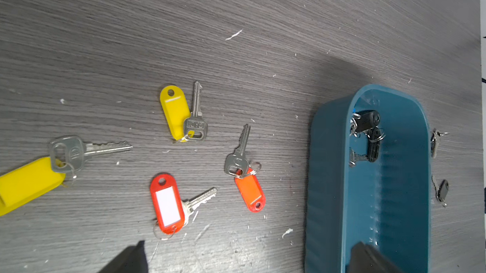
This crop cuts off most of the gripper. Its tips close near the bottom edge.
[request] Does the end effector have to travel left to line up with the yellow-tagged key near (x=20, y=186)?
[reply] Yes.
[request] Going 10 cm along the direction the fingers point: short of the yellow-tagged key near (x=20, y=186) still?
[reply] No.
[request] Does the red-tagged key near (x=166, y=197) lie left or right of the jaws?
[reply] Left.
[request] Determine the axial distance between the fingertips and the red-tagged key near (x=166, y=197).
[reply] 9.1 cm.
